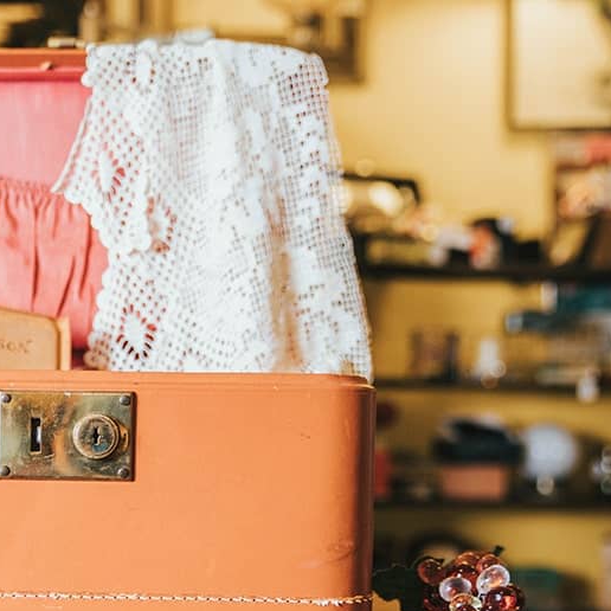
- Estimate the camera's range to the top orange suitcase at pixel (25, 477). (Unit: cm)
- 89.2 centimetres
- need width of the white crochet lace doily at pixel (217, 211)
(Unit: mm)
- 160 millimetres
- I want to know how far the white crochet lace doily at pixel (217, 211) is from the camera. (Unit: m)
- 1.076 metres
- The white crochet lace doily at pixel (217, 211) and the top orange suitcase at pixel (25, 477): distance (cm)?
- 28.1 centimetres
